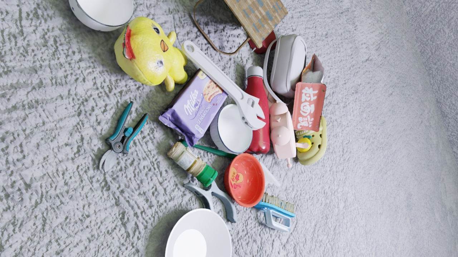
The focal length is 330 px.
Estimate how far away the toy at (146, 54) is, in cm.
66.6
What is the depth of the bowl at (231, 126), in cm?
78.7
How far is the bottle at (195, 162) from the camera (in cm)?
69.1
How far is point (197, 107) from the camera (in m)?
0.707
